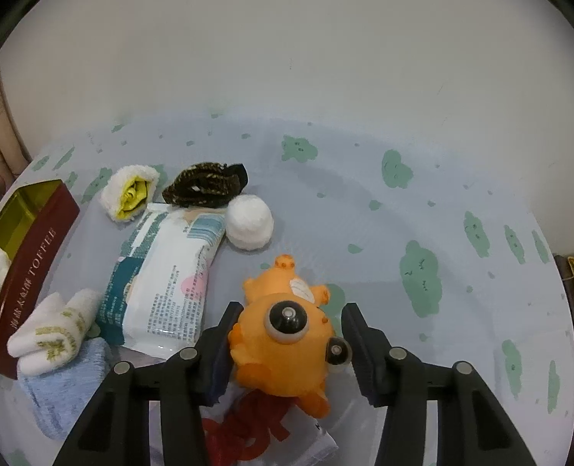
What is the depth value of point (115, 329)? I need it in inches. Roughly 5 in from the viewpoint.
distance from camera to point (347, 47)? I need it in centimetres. Somewhere near 23 cm.
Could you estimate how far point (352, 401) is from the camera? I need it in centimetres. It's about 12 cm away.
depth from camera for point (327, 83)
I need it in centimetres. Around 27 cm.
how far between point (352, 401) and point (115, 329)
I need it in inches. Estimated: 6 in.
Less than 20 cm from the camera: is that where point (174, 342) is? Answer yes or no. yes
